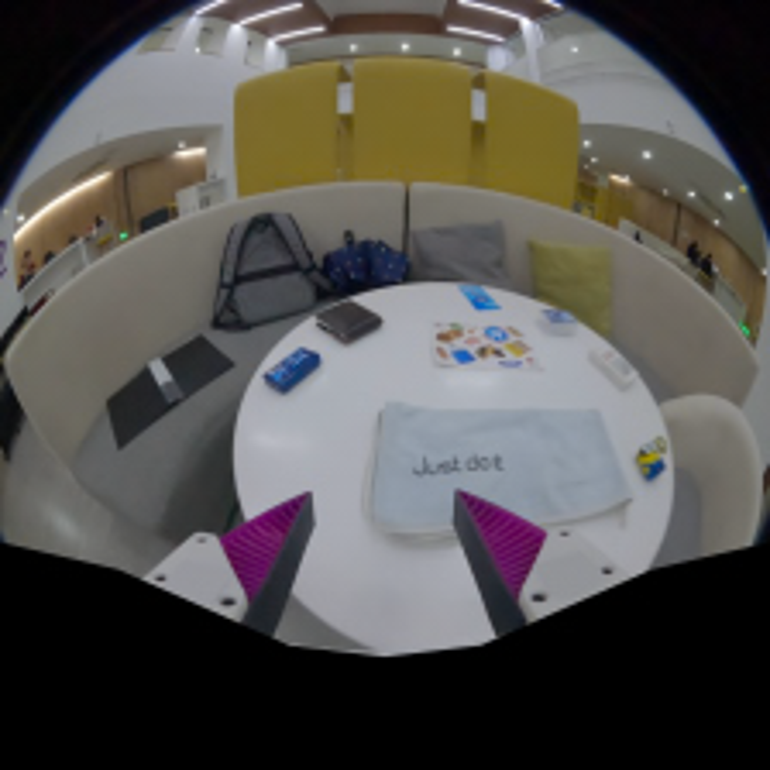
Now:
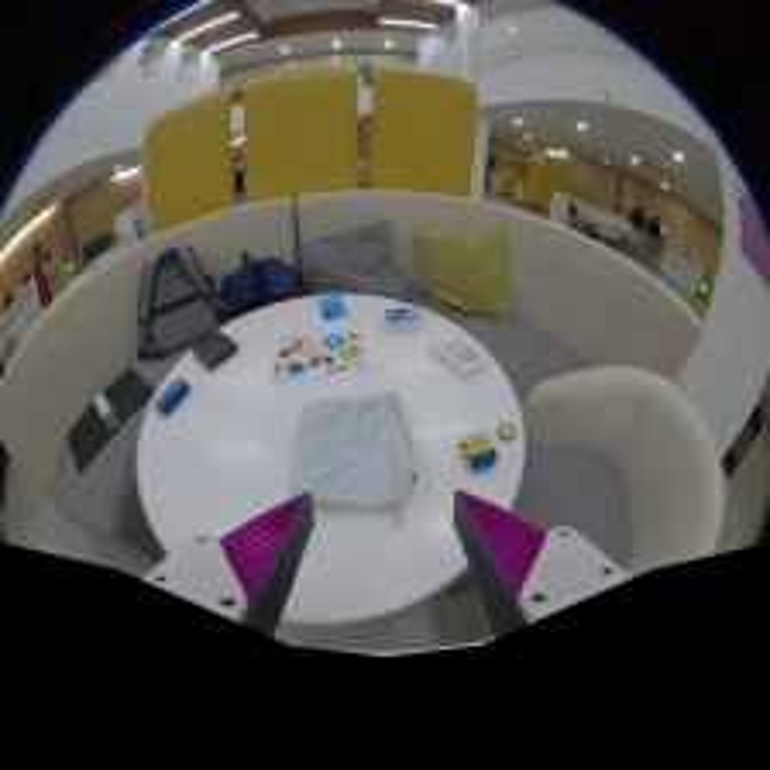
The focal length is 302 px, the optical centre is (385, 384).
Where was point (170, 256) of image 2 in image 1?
[264, 220]
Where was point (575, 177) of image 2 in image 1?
[637, 205]
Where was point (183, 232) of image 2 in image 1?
[279, 198]
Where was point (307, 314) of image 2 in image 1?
[452, 300]
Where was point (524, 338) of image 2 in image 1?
hidden
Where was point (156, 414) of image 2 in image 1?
[267, 387]
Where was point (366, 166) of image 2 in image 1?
[476, 165]
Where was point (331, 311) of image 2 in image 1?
[480, 301]
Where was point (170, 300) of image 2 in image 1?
[260, 268]
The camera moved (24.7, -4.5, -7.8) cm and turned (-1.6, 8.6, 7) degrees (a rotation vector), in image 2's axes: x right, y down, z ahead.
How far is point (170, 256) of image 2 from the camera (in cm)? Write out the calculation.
Same point in image 1: (264, 220)
Lens distortion: too large to triangulate
Depth by eye ≈ 98.2 cm
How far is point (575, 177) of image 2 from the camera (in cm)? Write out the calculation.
Same point in image 1: (637, 205)
Lens distortion: too large to triangulate
Depth by eye ≈ 565.4 cm
